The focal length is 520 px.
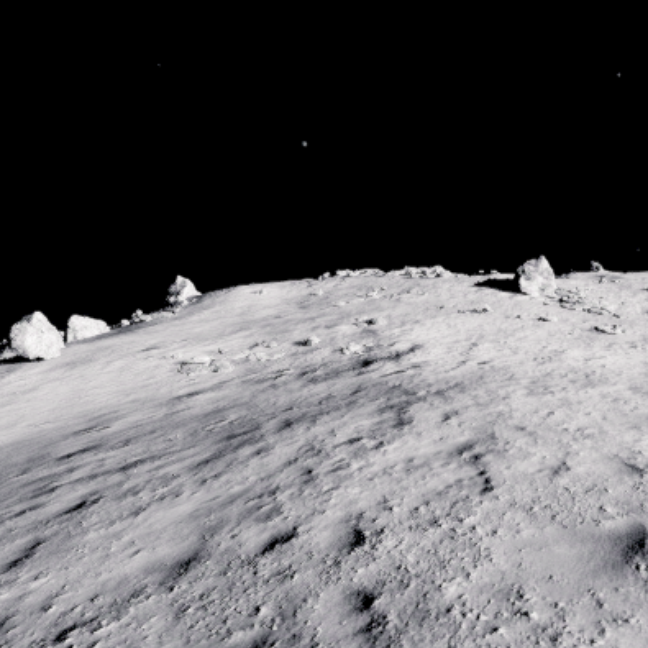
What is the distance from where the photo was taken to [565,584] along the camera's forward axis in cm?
453

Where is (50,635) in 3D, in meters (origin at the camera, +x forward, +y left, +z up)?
(5.80, 2.78, -3.24)

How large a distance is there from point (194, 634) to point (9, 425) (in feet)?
55.1

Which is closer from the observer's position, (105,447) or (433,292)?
(105,447)

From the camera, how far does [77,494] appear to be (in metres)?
10.5

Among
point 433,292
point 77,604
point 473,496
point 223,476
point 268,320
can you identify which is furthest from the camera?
point 433,292

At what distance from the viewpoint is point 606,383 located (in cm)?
1369

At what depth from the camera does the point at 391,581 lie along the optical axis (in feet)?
17.1

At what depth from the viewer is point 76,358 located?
95.8 feet

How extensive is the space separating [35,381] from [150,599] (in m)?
22.1

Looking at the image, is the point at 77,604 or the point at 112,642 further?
the point at 77,604

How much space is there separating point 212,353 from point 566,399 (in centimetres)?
1961

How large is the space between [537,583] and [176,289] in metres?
59.8

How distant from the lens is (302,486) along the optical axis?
8.42 m

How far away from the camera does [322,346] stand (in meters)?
27.4

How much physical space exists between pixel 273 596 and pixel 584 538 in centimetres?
338

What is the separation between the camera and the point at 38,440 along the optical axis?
16.4 metres

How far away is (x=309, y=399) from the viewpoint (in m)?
15.6

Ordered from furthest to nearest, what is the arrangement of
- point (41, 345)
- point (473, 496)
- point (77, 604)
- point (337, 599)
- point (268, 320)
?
point (268, 320) → point (41, 345) → point (473, 496) → point (77, 604) → point (337, 599)

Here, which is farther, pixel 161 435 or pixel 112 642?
pixel 161 435

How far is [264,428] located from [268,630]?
791 cm

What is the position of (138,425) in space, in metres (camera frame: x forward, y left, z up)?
(16.12, 5.26, -3.01)

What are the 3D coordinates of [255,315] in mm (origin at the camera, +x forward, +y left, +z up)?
(41425, 5000, 513)
